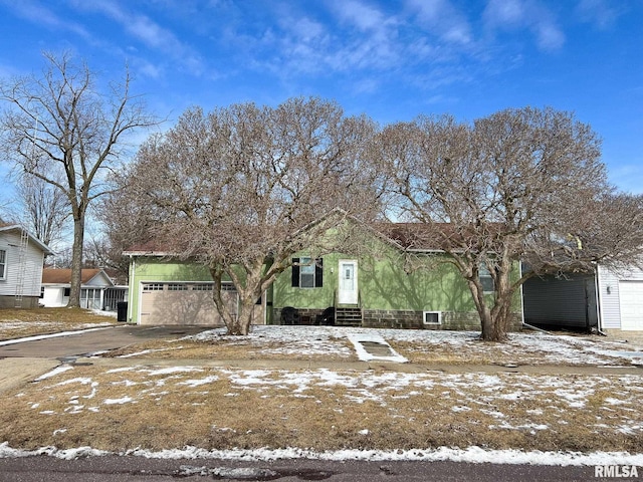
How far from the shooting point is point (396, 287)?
19.5 metres

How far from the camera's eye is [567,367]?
935 cm

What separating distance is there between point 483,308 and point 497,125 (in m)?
5.66

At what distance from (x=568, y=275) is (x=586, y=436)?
17.4 meters

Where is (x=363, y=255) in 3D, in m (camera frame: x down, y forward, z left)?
(0.46, 13.84, -1.30)

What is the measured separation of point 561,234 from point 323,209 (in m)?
6.79

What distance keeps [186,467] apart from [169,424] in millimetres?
1119

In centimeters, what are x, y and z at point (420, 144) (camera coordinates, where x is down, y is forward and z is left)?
(-294, 1342, -300)

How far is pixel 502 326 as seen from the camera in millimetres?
13828

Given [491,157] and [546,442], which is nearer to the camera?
[546,442]

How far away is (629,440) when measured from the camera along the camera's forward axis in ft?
15.6

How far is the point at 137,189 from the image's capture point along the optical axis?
11.6 metres

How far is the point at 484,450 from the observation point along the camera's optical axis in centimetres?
448

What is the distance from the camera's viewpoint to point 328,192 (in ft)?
40.1

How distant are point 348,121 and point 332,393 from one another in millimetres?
9074

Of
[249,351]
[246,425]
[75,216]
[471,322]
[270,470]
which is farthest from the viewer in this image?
[75,216]

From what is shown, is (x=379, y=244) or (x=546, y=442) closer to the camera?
(x=546, y=442)

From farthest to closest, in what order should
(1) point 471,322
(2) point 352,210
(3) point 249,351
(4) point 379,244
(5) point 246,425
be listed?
1. (1) point 471,322
2. (4) point 379,244
3. (2) point 352,210
4. (3) point 249,351
5. (5) point 246,425

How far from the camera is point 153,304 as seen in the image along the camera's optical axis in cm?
1986

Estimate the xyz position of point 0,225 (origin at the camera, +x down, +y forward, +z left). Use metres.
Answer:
(-0.82, 23.22, 16.84)

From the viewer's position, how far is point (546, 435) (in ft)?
16.0

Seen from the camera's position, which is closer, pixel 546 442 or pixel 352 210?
pixel 546 442

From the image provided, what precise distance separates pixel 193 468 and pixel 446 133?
11807mm
